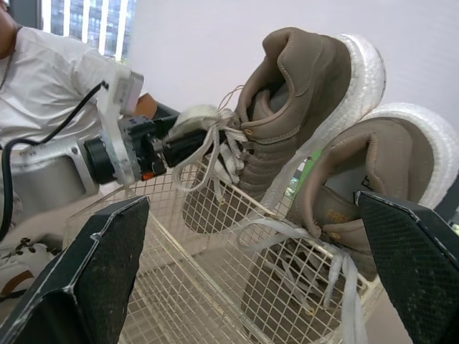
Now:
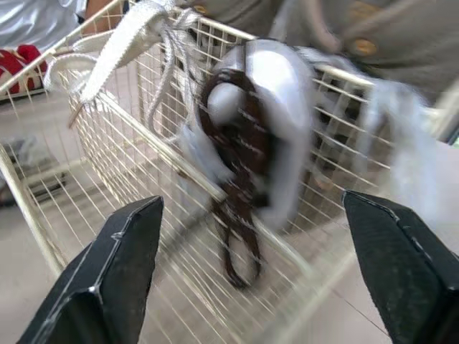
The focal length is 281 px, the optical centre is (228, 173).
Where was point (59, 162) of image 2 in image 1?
hidden
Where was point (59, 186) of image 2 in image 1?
hidden
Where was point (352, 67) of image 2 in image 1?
[329, 248]
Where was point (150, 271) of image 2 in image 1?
on the gripper
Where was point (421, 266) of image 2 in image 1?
on the gripper
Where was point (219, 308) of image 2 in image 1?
out of view
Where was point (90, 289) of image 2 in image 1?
on the gripper
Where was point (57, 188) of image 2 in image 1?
hidden
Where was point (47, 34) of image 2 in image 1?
[84, 130]
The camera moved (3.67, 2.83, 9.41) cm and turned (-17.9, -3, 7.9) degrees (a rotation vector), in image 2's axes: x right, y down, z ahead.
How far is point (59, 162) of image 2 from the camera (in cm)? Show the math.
In image 1: hidden, so can't triangulate
Depth: about 32.6 cm
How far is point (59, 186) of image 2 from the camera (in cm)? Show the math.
In image 1: hidden, so can't triangulate
Depth: about 30.1 cm
